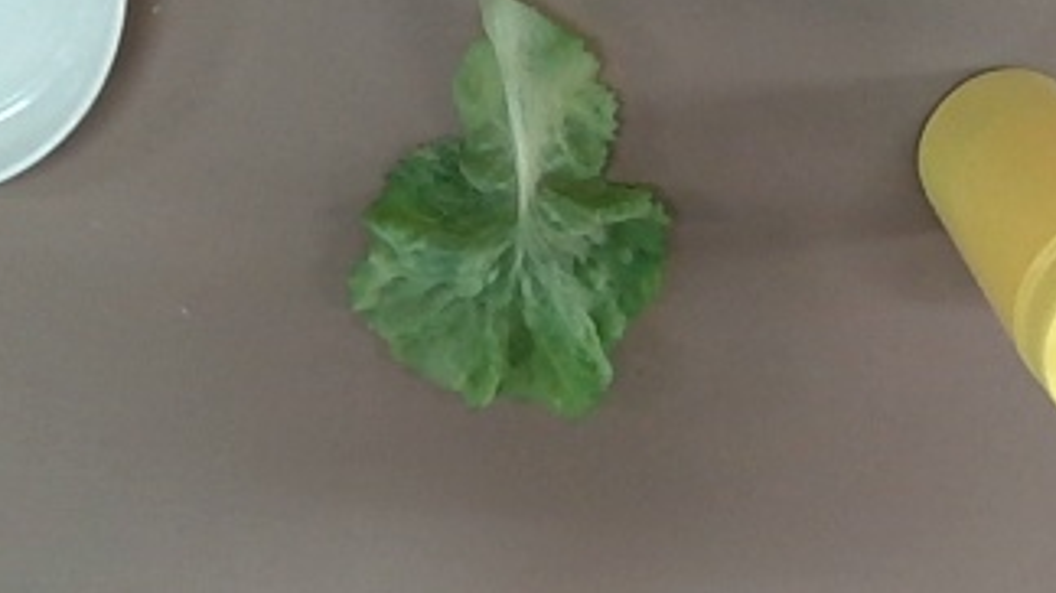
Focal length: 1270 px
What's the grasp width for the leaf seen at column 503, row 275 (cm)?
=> Close to 10.9 cm.
